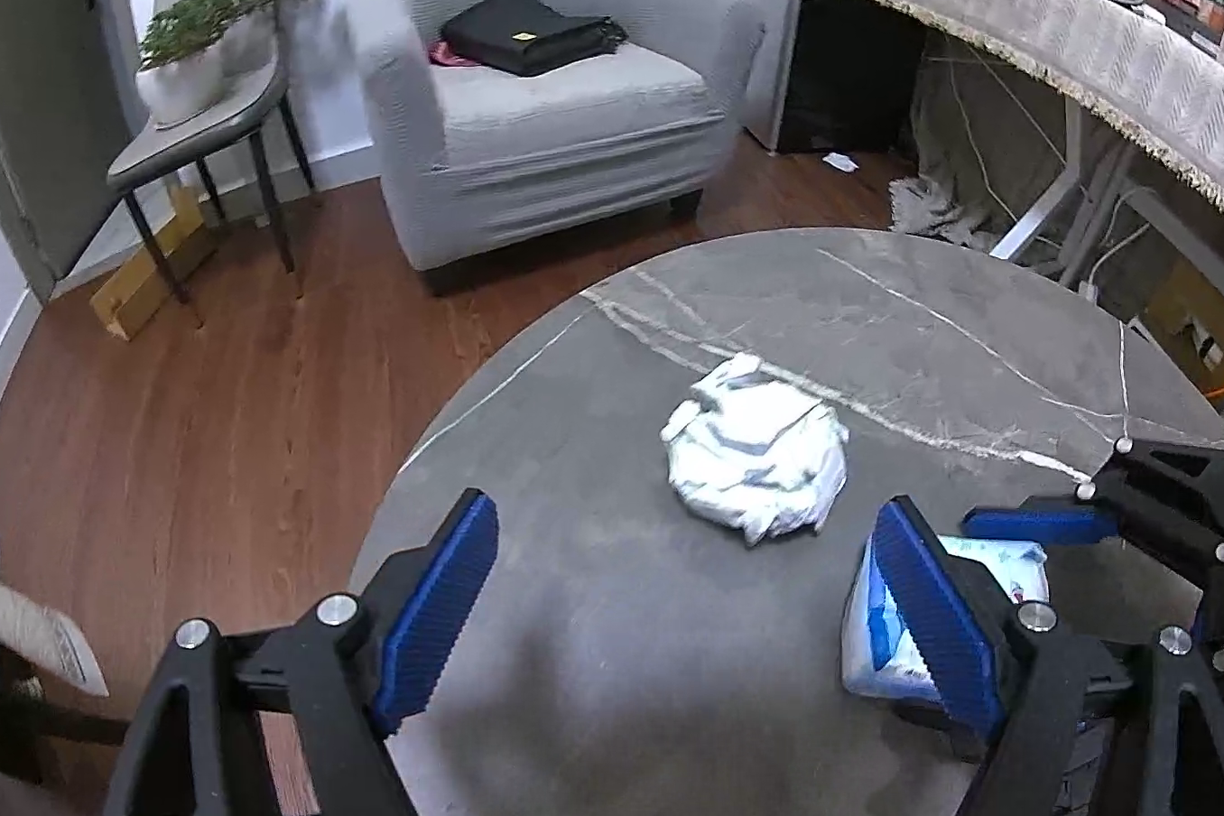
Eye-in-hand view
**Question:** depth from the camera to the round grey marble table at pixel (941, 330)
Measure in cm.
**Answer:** Roughly 26.6 centimetres

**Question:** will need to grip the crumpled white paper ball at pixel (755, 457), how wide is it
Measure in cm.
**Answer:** Roughly 6.4 centimetres

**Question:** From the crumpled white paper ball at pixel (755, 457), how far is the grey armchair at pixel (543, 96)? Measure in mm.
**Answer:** Roughly 833 millimetres

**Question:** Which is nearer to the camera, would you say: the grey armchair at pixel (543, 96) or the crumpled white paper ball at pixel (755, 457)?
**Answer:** The crumpled white paper ball

